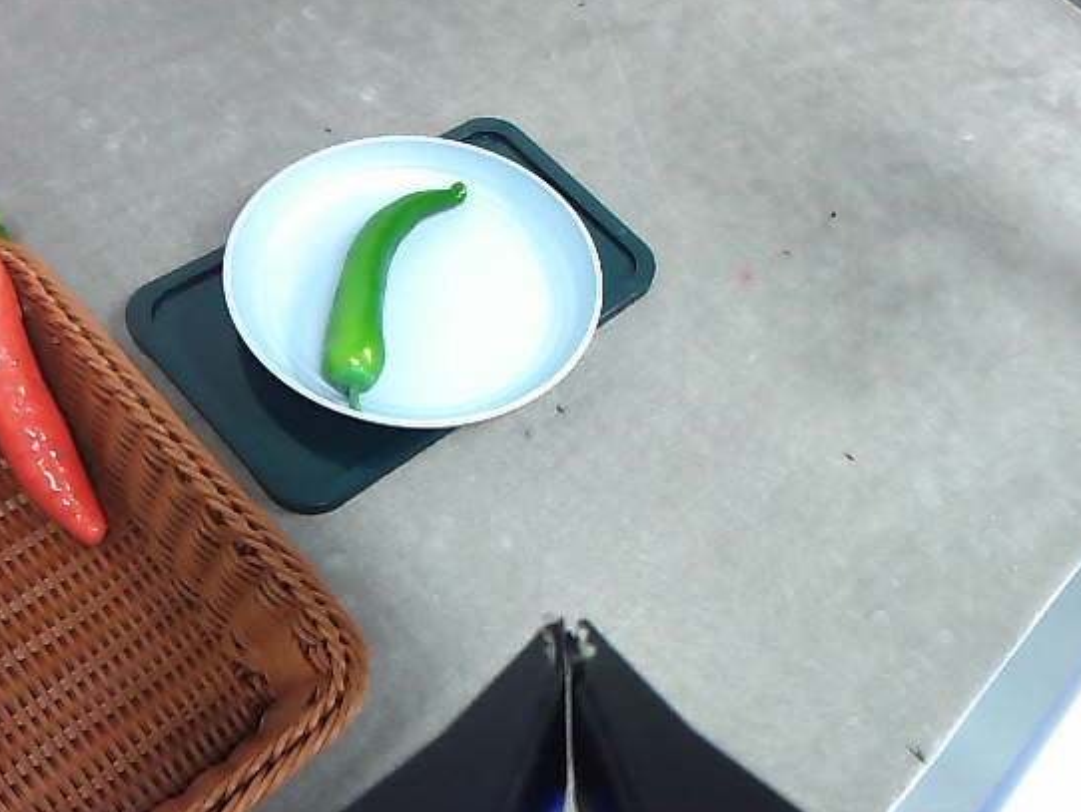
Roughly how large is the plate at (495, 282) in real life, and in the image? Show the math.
Real span ≈ 20.1 cm
Edges: (224, 282), (601, 282)
Apparent span = 601 - 224 = 377 px
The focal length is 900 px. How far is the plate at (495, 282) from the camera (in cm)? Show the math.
Distance from the camera = focal length × real span / apparent span = 900 × 20.1 / 377 = 48.0 cm
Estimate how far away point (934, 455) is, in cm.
52.1
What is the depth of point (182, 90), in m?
0.561
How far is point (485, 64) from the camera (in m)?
0.618
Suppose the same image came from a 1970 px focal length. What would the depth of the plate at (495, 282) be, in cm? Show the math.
Distance from the camera = focal length × real span / apparent span = 1970 × 20.1 / 377 = 105.0 cm
